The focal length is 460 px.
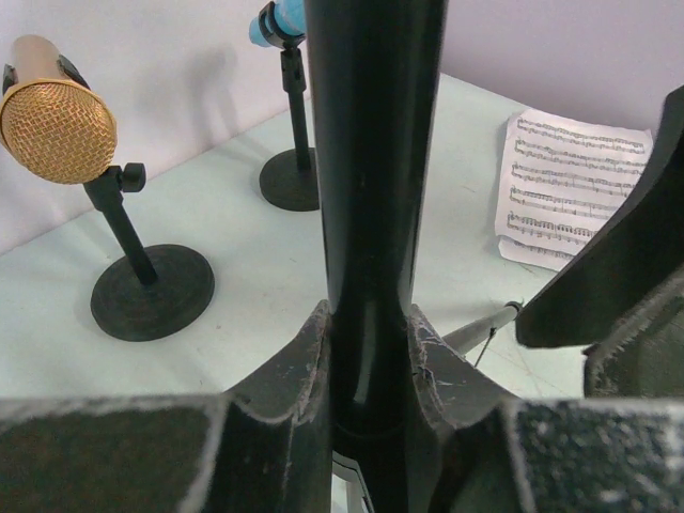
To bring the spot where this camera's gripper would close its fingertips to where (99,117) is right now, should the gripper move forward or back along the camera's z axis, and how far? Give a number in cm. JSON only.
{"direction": "forward", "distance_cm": 8.3}

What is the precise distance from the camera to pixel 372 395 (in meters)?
0.112

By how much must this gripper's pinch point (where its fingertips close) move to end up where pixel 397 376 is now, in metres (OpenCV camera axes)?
(0.002, 0.010, -0.038)

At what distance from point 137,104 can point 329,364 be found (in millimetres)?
548

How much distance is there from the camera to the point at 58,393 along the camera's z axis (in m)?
0.402

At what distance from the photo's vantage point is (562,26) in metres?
0.642

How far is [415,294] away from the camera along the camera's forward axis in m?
0.456

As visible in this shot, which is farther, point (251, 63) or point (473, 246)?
point (251, 63)

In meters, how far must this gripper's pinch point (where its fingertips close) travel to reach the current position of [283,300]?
0.317

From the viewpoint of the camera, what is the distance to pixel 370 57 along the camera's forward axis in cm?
6.1

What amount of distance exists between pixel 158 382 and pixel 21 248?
0.812 ft

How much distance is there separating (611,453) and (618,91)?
76.4cm

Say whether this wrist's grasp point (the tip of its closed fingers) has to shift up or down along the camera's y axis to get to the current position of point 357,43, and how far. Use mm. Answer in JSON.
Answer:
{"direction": "up", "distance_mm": 47}

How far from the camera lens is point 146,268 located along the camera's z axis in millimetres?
441

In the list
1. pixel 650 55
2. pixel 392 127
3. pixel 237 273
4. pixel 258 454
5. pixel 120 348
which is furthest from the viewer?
pixel 650 55

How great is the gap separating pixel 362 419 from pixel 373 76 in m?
0.083

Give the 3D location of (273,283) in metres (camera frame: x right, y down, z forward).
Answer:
(-0.069, 0.028, 0.474)

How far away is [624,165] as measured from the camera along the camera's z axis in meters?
0.587

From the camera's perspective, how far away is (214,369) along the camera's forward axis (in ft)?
1.345

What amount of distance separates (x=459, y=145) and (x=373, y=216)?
23.31 inches

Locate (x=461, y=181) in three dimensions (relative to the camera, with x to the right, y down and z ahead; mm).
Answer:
(153, -96, 576)

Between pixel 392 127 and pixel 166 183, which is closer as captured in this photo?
pixel 392 127

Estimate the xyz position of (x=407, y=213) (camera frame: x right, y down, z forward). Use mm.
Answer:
(12, -8, 80)

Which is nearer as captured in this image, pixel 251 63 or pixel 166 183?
pixel 166 183

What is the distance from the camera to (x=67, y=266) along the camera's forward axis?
1.639 feet

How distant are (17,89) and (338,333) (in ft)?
0.696

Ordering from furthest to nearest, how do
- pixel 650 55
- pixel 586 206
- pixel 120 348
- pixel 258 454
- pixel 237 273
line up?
pixel 650 55, pixel 586 206, pixel 237 273, pixel 120 348, pixel 258 454
